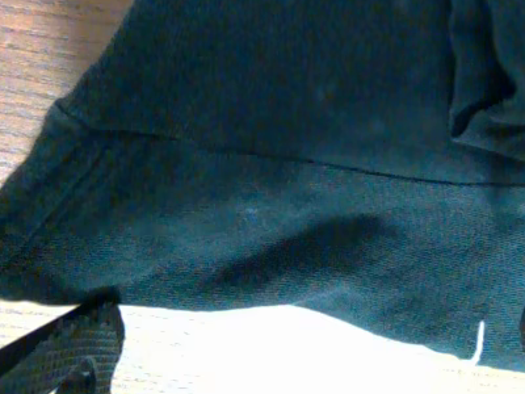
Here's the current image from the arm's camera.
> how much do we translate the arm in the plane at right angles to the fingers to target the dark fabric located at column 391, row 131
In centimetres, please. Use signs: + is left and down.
-1.9, -3.1
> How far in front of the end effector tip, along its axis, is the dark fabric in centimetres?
3.4
